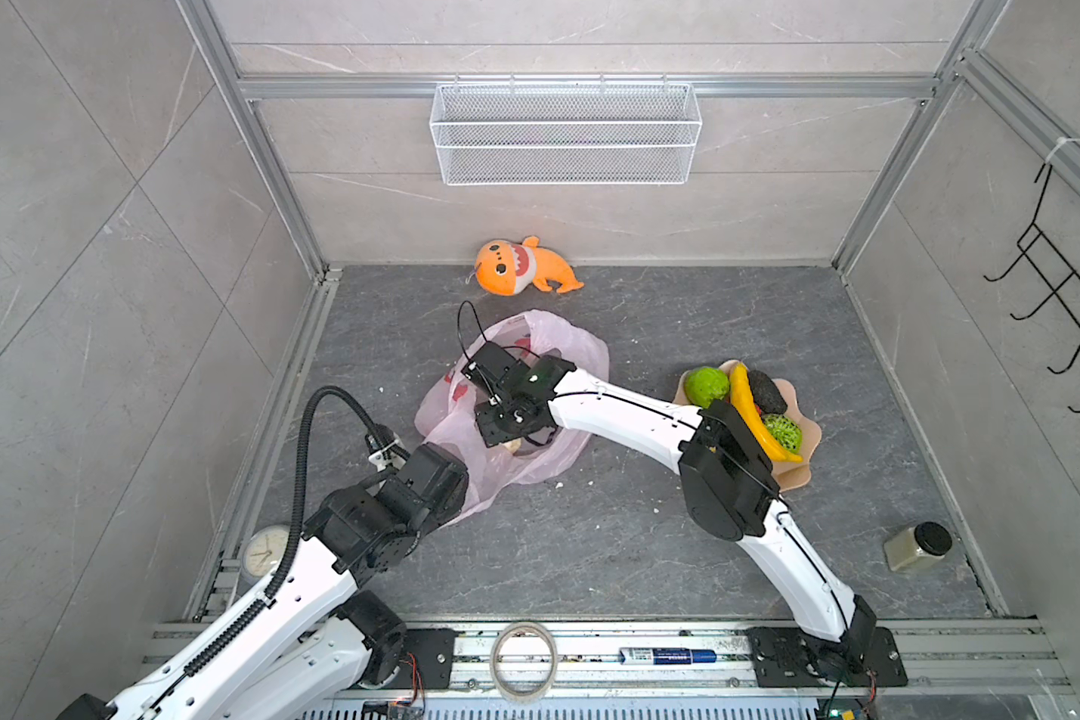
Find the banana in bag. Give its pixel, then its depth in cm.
(741, 374), 94.5 cm
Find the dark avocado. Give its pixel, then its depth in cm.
(769, 400), 93.2 cm
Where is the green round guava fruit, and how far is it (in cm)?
(702, 385), 92.4 cm
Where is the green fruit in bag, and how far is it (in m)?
(783, 429), 0.885 m
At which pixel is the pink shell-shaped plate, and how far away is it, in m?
(790, 476), 0.887 m
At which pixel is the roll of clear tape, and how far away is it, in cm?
(522, 625), 76.1 cm
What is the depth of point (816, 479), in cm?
92.2
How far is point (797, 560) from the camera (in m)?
0.61
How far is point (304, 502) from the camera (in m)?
0.52
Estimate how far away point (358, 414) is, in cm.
66.4
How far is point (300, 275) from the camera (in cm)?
122.6
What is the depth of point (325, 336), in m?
1.11
